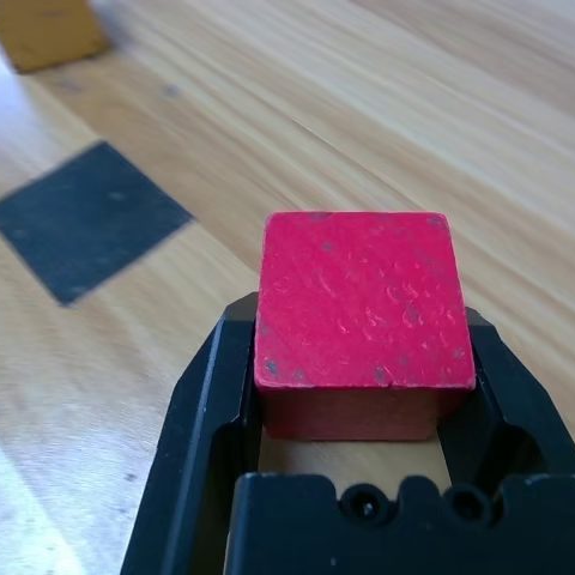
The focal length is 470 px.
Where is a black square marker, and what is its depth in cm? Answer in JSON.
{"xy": [91, 216], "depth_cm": 16.1}
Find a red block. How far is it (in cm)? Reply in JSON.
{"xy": [363, 344], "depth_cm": 8.8}
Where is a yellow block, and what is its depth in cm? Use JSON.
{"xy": [41, 32], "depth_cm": 19.0}
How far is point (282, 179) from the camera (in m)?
0.171
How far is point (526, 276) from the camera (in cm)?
14.6
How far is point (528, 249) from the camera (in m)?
0.152
